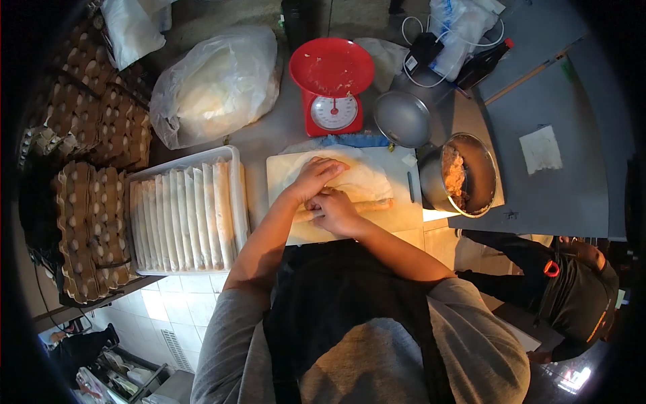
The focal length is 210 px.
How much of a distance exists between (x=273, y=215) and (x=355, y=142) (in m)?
0.269

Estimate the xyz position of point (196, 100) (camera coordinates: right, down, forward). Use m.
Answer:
(-0.331, -0.270, 0.396)

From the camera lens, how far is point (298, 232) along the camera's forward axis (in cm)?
46.7

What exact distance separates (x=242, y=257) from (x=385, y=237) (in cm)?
25.3

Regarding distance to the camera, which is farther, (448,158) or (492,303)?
(492,303)

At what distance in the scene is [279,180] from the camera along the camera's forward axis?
0.458 m

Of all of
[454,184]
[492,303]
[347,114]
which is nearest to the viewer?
[347,114]

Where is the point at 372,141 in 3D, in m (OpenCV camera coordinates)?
(0.116, -0.166, 0.492)

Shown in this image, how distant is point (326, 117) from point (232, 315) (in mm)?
435

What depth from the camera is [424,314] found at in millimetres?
205

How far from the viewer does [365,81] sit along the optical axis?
1.100 feet

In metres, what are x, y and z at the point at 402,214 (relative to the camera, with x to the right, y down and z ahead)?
(0.184, 0.019, 0.481)

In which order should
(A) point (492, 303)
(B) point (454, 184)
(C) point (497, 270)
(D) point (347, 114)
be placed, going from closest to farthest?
(D) point (347, 114), (B) point (454, 184), (A) point (492, 303), (C) point (497, 270)

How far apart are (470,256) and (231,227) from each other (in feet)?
5.447

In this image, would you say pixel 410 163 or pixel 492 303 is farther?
pixel 492 303

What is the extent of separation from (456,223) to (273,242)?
2.971 ft

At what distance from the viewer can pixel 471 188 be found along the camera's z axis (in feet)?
1.625

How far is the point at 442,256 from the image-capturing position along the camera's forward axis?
1.346m

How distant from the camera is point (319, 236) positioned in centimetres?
47.4

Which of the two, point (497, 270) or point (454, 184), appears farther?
point (497, 270)

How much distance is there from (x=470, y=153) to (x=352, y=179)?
0.347 m

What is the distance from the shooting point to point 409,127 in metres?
0.464

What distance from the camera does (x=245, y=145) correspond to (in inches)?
19.31
